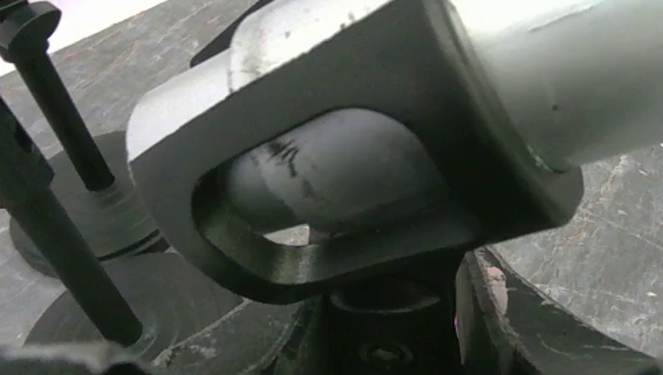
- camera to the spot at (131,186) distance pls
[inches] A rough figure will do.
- Approx. 15 inches
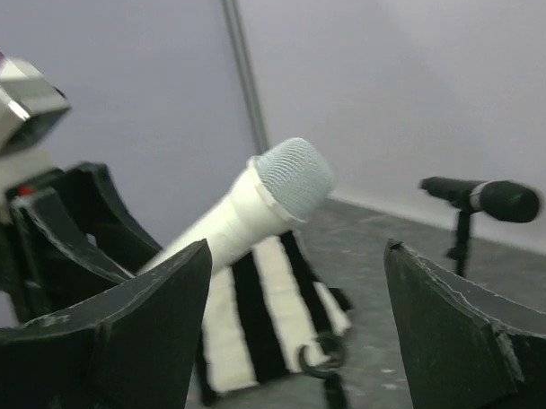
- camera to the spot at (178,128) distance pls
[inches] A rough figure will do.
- Approx. 34 inches
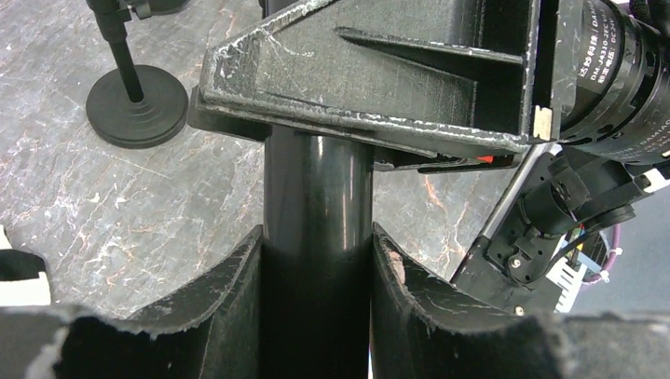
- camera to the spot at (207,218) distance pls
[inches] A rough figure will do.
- Approx. 17 inches
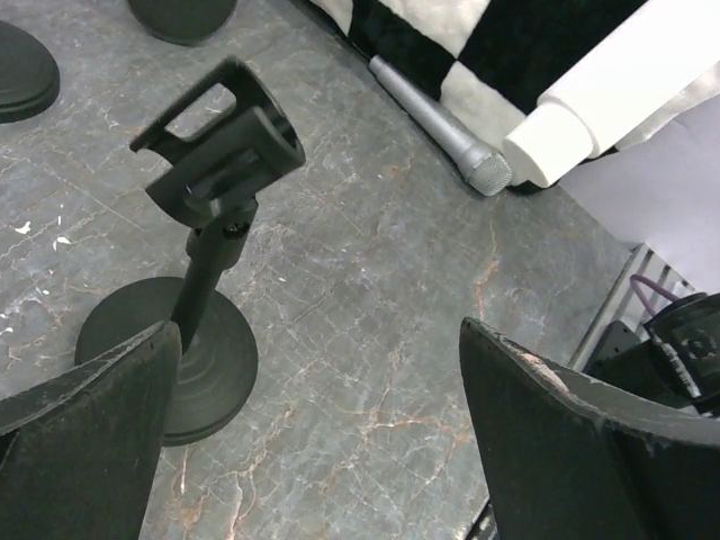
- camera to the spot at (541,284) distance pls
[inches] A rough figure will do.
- Approx. 21 inches
